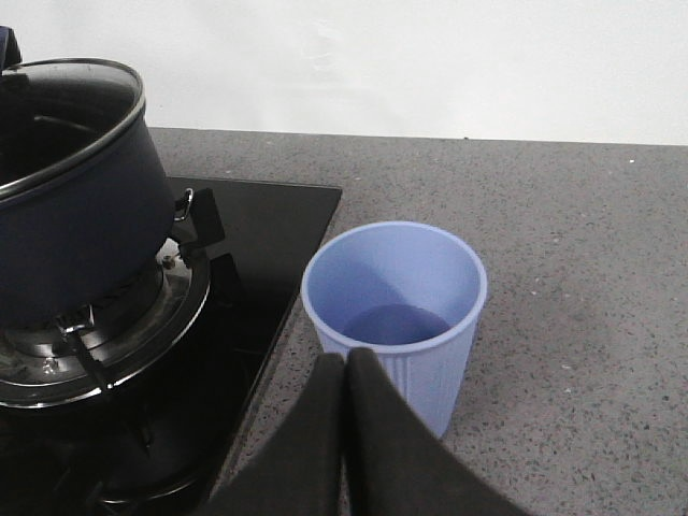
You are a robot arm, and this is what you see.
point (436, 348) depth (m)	0.21
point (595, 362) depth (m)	0.32
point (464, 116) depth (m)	0.51
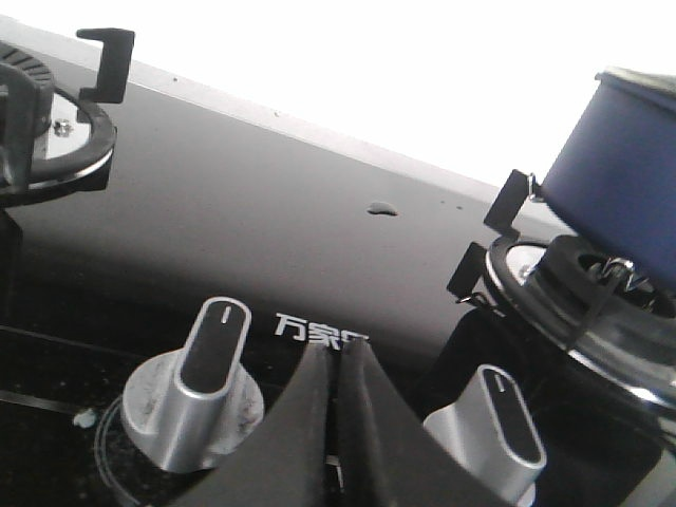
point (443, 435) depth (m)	0.18
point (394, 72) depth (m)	0.54
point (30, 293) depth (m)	0.20
